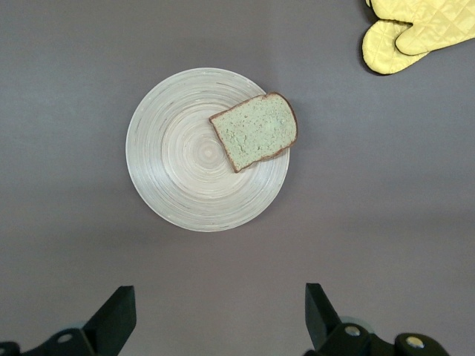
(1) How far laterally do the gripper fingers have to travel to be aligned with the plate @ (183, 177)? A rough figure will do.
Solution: 10 centimeters to the left.
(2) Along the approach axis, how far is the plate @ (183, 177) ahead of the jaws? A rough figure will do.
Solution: The plate @ (183, 177) is 41 centimeters ahead.
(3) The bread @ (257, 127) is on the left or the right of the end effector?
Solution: Right, I think.
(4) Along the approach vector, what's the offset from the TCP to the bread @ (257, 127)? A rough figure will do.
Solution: 37 centimeters along the approach axis.
